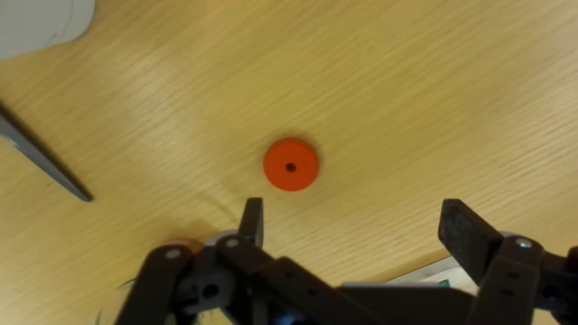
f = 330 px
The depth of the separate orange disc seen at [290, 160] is 22 centimeters.
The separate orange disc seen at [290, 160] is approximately 4 centimeters in width.
